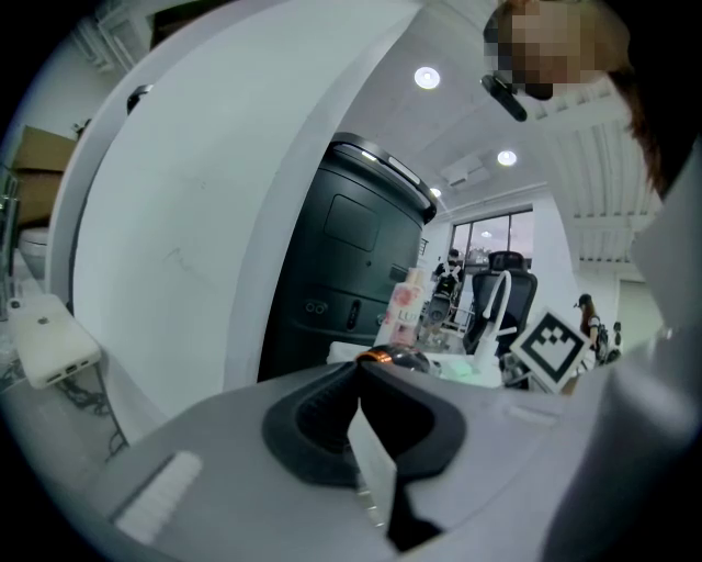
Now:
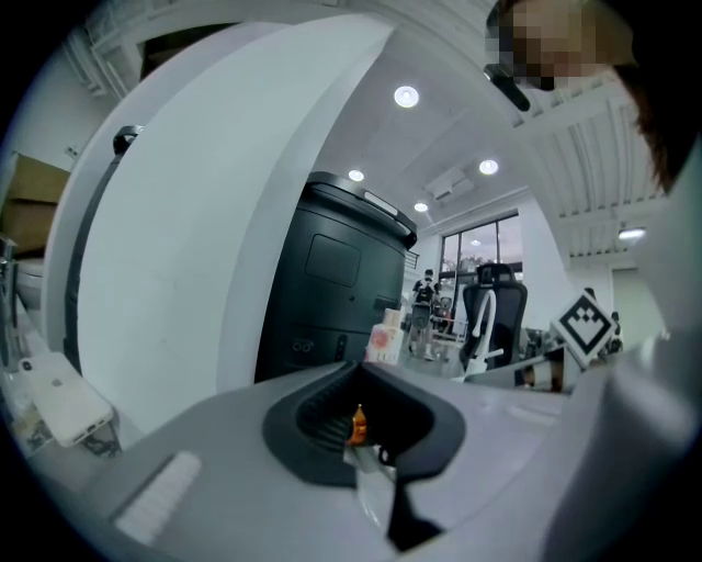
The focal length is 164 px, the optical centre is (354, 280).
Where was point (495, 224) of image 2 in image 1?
[508, 217]
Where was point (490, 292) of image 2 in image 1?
[506, 272]
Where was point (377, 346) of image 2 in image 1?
[400, 303]
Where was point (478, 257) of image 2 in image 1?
[487, 249]
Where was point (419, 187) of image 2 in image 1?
[434, 171]
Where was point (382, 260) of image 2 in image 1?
[400, 229]
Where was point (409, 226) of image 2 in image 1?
[430, 198]
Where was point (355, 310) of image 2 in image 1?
[371, 276]
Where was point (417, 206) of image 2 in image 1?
[430, 191]
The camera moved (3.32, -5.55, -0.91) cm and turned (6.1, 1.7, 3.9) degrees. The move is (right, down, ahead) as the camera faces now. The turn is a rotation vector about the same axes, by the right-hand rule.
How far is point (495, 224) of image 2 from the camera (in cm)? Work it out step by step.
Match in image 1: (508, 217)
Lens distortion: too large to triangulate
Estimated depth ≈ 462.8 cm
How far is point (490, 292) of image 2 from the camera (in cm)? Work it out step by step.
Match in image 1: (506, 272)
Lens distortion: too large to triangulate
Estimated depth ≈ 49.0 cm
